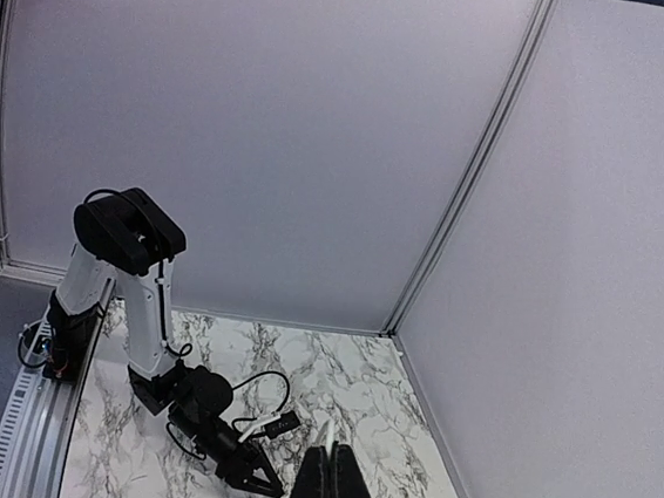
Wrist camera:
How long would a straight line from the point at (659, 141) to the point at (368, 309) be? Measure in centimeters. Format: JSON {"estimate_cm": 80}
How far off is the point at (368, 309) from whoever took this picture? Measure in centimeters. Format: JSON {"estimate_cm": 108}
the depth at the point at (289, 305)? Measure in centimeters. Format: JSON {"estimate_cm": 100}
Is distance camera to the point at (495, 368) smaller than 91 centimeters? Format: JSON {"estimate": true}
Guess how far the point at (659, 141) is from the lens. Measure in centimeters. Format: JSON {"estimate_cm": 46}
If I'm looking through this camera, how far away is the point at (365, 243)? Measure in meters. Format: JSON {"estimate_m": 0.95}
